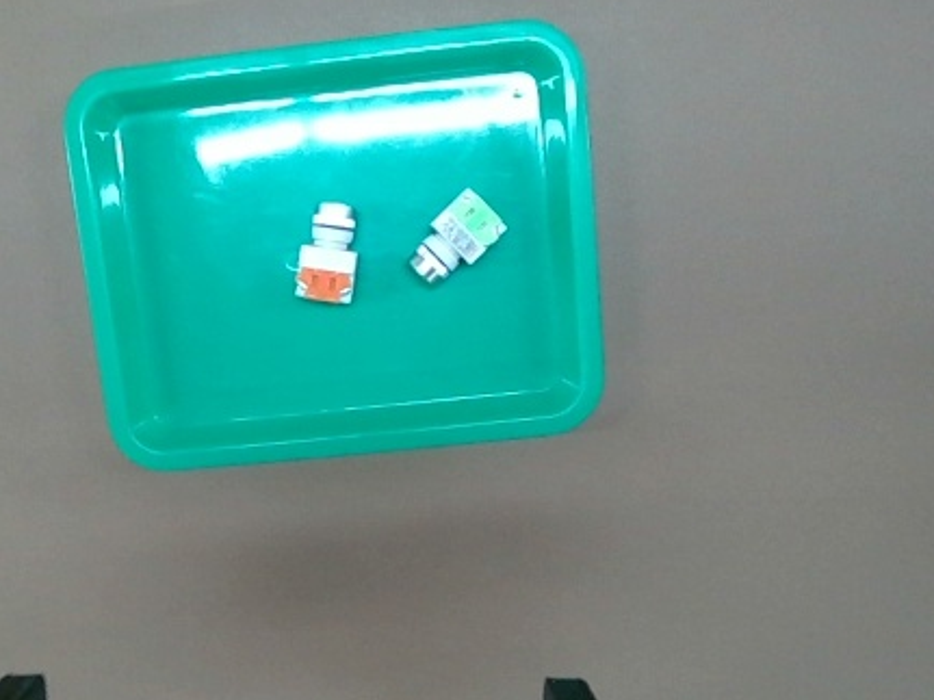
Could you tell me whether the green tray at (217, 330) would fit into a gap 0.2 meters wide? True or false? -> False.
